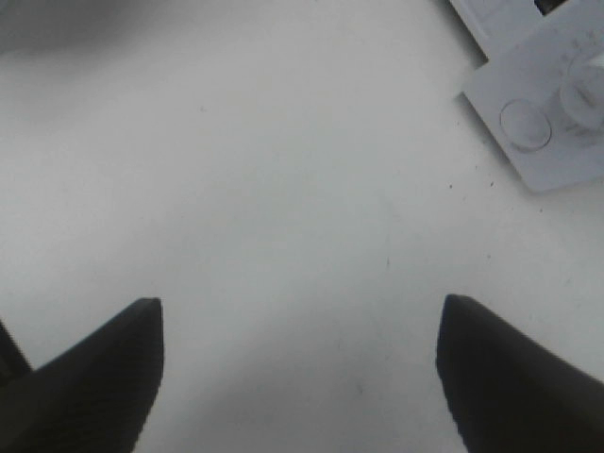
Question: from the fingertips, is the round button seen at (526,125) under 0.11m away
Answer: no

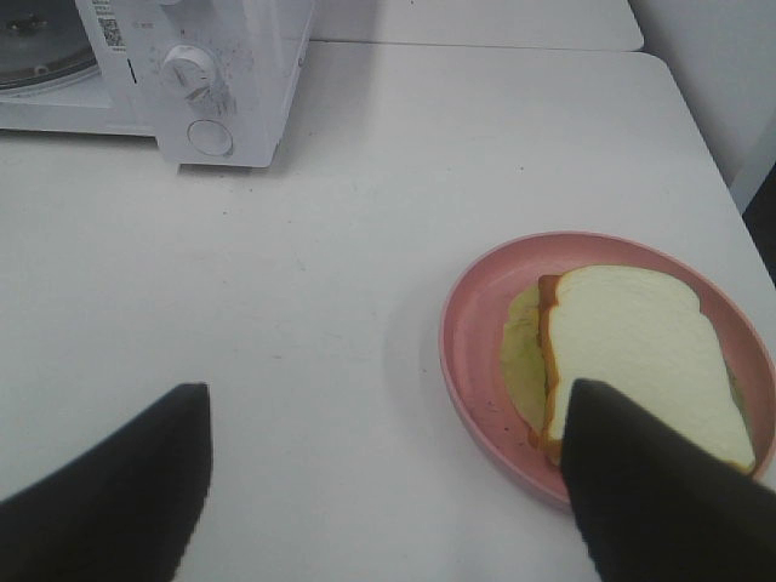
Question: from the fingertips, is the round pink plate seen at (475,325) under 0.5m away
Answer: yes

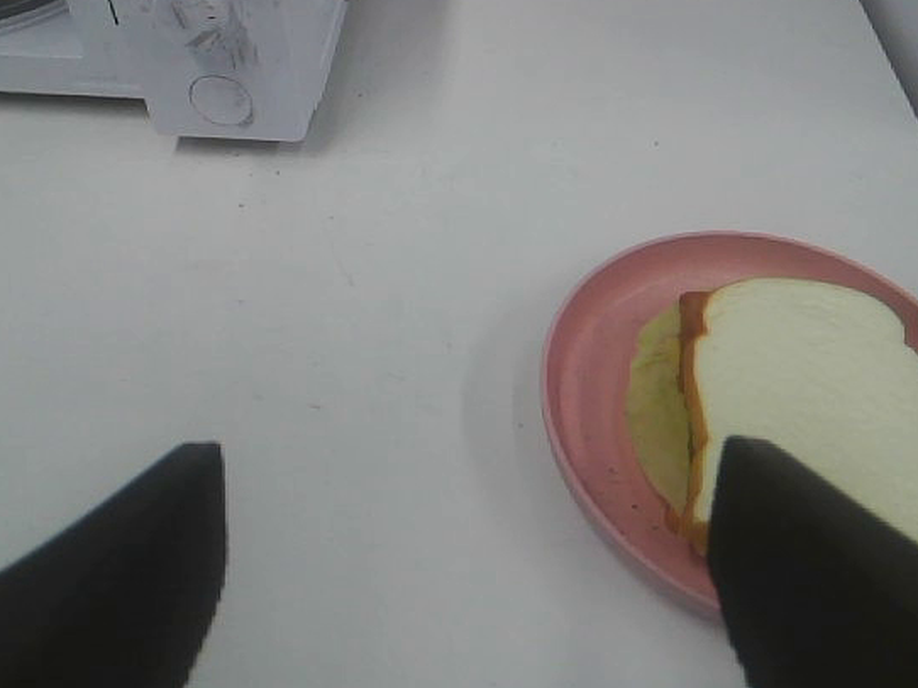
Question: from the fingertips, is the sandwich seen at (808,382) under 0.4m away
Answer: yes

